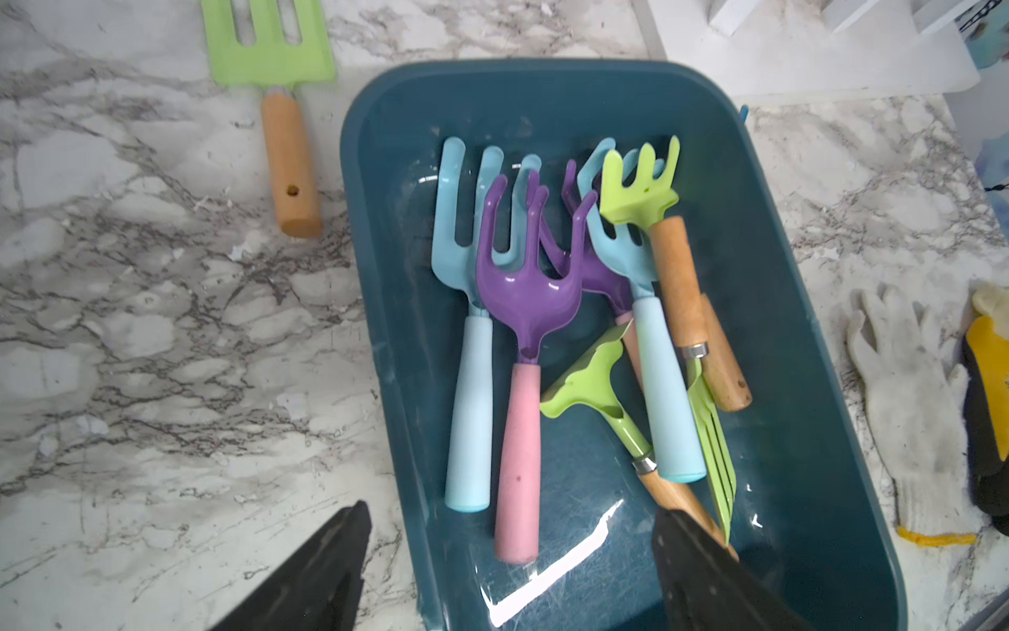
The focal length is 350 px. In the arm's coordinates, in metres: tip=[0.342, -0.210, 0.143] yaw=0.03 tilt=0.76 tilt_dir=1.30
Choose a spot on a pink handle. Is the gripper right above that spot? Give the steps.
Pink handle: at (516, 527)
Where the gripper would land: (459, 470)
Error right in the picture ~ 0.030 m
Error up in the picture ~ -0.028 m
Picture right, in the arm's axes = (cos(yaw), sin(yaw)) = (cos(0.03), sin(0.03)) = (1.000, 0.030)
Picture up, in the arm's axes = (-sin(yaw), cos(yaw)) = (-0.030, 1.000)
Move = error right * picture right + error up * picture up = 0.030 * (1.000, 0.030) + (-0.028) * (-0.030, 1.000) = (0.031, -0.027) m
Goal = tip + move = (0.342, -0.210) + (0.031, -0.027) = (0.373, -0.237) m
Length of the move = sqrt(0.031**2 + (-0.027)**2) = 0.041 m
Lined up (within 0.02 m)? 0.041 >= 0.02, so no
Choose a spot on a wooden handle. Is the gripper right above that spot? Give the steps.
Wooden handle: at (289, 150)
Where the gripper would land: (459, 470)
Error right in the picture ~ -0.102 m
Error up in the picture ~ 0.164 m
Picture right, in the arm's axes = (cos(yaw), sin(yaw)) = (cos(0.03), sin(0.03)) = (1.000, 0.030)
Picture up, in the arm's axes = (-sin(yaw), cos(yaw)) = (-0.030, 1.000)
Move = error right * picture right + error up * picture up = -0.102 * (1.000, 0.030) + 0.164 * (-0.030, 1.000) = (-0.107, 0.161) m
Goal = tip + move = (0.342, -0.210) + (-0.107, 0.161) = (0.235, -0.049) m
Length of the move = sqrt((-0.107)**2 + 0.161**2) = 0.193 m
Lined up (within 0.02 m)? 0.193 >= 0.02, so no
